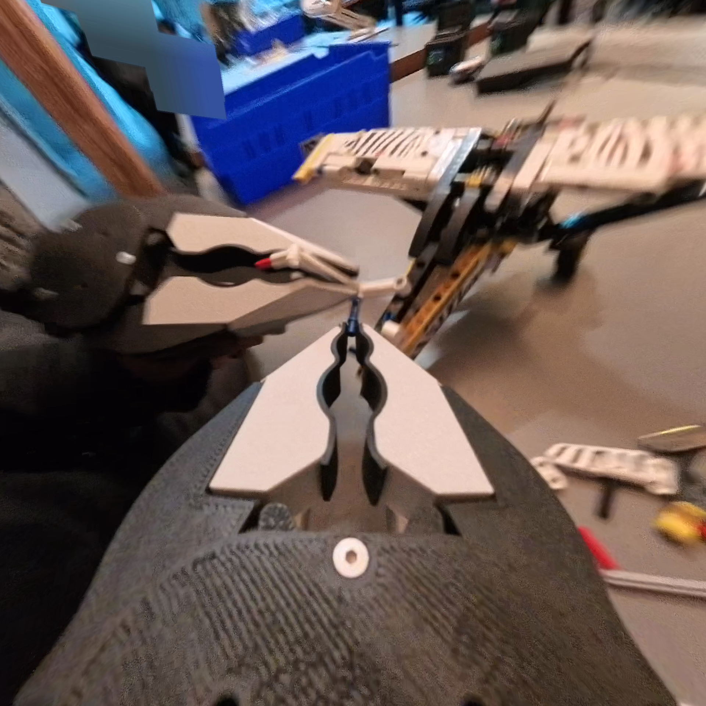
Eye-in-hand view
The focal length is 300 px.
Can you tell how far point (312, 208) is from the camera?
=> ~392 millimetres
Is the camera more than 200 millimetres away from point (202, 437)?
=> no
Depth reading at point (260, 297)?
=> ~140 millimetres
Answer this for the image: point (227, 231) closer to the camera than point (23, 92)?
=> yes
